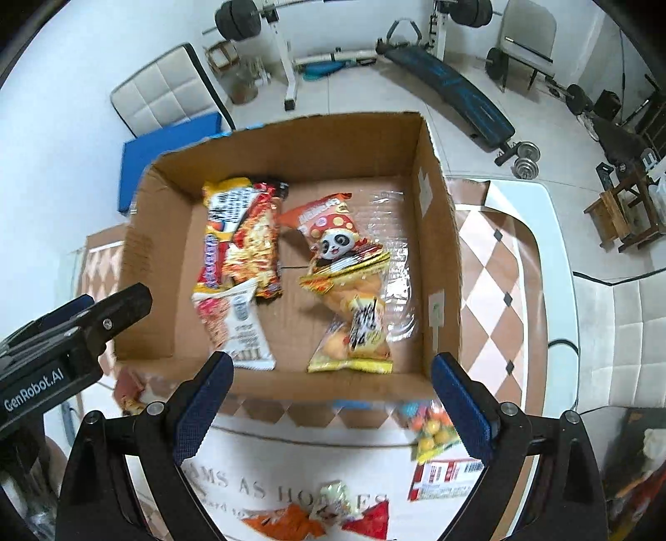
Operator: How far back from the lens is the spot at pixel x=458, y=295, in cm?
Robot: 16.9
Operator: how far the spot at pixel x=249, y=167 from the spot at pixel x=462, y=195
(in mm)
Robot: 274
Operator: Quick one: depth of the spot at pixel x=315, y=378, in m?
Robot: 0.234
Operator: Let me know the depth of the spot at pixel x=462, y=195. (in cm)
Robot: 29.2
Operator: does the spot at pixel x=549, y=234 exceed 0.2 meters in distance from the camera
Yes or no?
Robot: yes
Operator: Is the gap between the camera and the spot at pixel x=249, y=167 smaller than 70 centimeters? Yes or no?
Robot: yes
